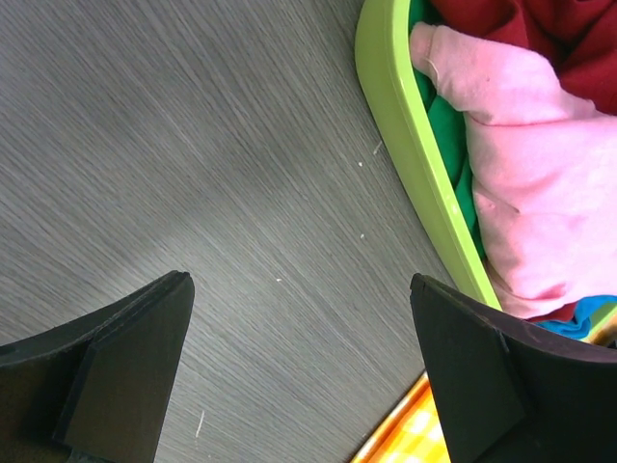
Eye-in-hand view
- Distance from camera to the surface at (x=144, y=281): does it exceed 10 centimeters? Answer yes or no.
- yes
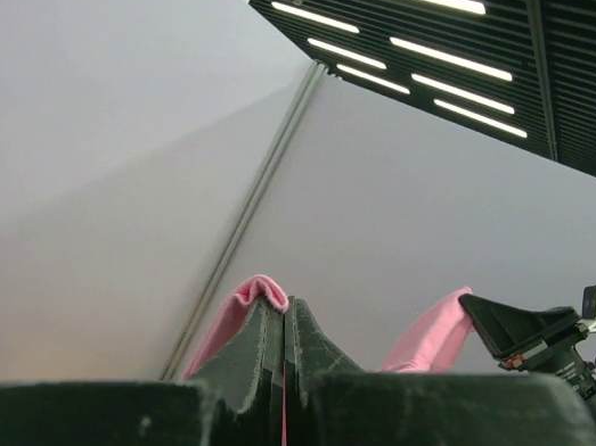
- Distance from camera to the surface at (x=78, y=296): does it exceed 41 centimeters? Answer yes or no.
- yes
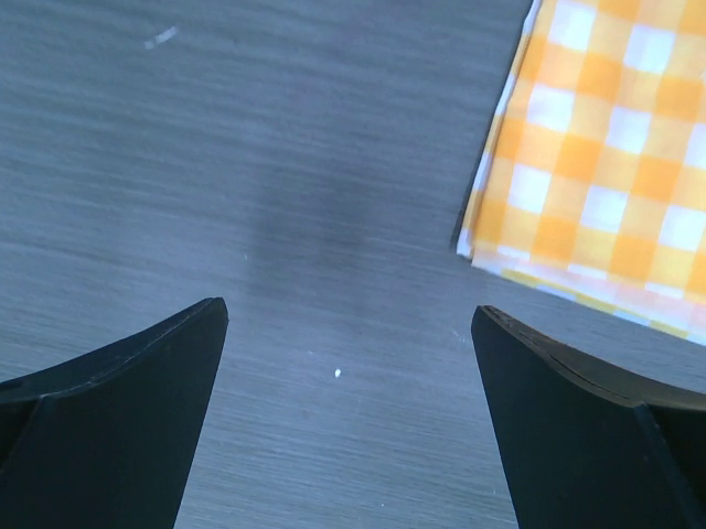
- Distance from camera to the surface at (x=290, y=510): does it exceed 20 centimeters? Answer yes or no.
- yes
